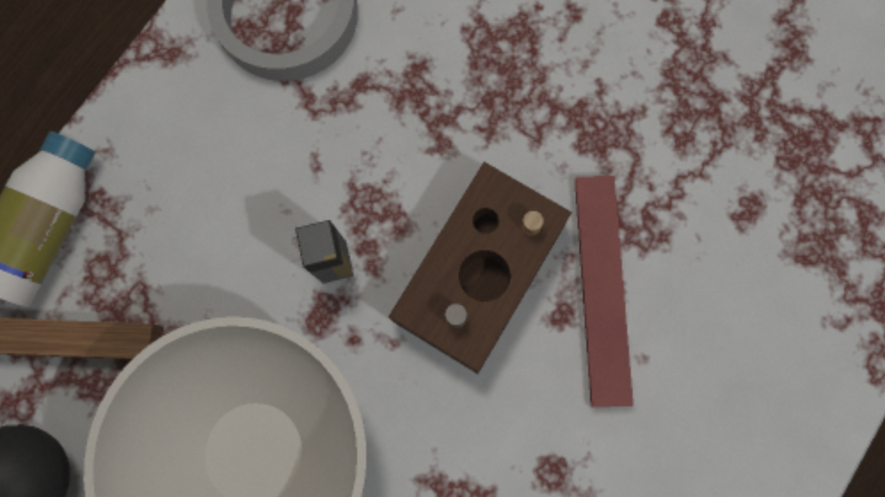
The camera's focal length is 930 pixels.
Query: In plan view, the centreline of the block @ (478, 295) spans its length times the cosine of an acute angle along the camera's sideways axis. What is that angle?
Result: ~59°
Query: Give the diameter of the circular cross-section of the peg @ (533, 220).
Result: ~1.1 centimeters
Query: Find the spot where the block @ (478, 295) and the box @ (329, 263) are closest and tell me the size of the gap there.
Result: ~3.6 centimeters
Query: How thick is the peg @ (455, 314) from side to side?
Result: ~1.2 centimeters
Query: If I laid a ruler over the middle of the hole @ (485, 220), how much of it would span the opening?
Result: ~1.6 centimeters
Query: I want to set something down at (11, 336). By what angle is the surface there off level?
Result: ~0°
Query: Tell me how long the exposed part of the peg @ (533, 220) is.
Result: ~1.8 centimeters
